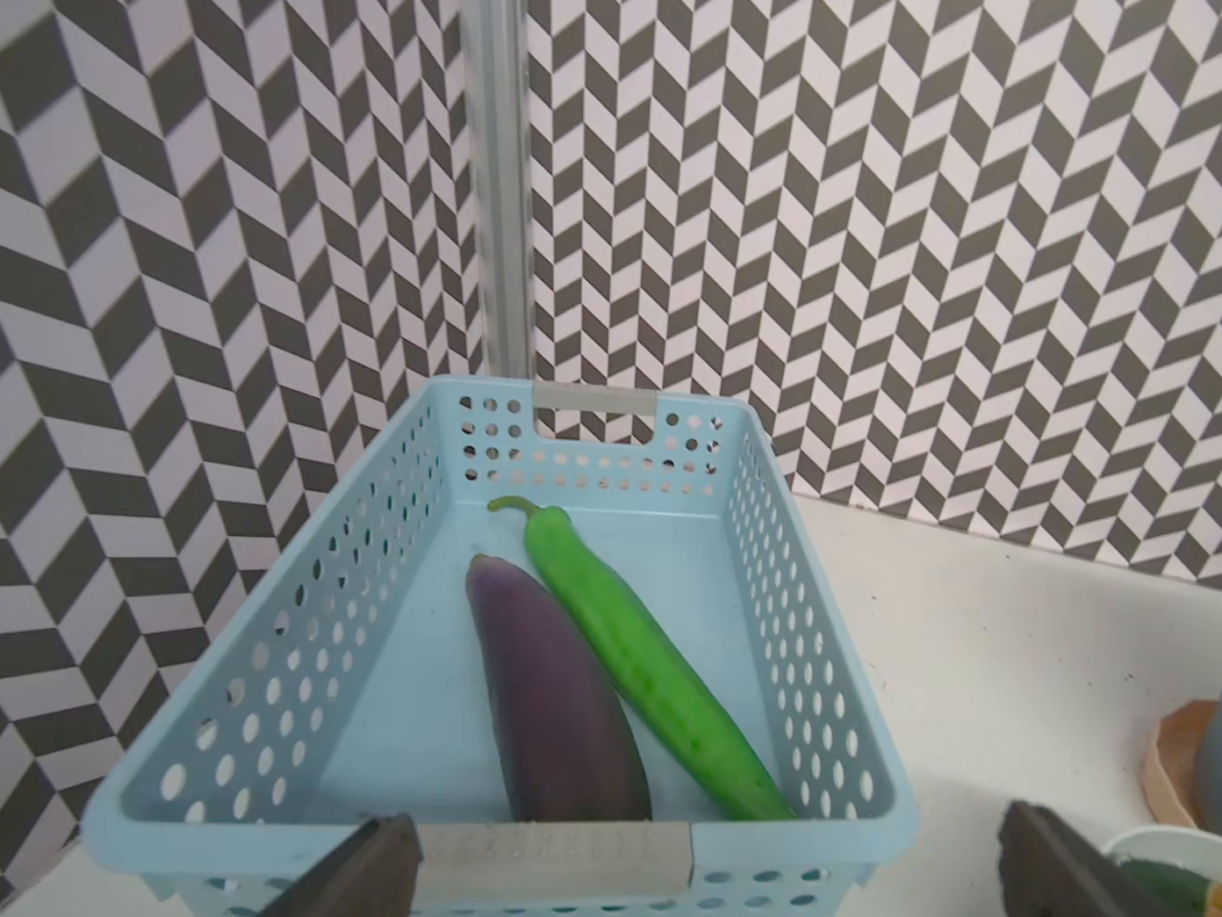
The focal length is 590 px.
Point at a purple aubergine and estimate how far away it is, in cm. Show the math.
Pixel: (558, 720)
Edge pixels: (491, 701), (608, 677)
Apparent span = √((608 - 491)² + (701 - 677)²) = 119 px
Real span ≈ 5.1 cm
Distance = focal length · real span / apparent span = 590 · 5.1 / 119 = 25.3 cm
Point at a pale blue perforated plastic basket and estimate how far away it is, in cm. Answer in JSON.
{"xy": [325, 720], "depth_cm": 25.2}
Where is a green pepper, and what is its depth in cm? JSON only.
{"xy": [652, 673], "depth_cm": 27.8}
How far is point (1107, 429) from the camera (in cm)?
43.1
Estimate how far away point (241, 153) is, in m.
0.27
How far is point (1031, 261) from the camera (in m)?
0.40
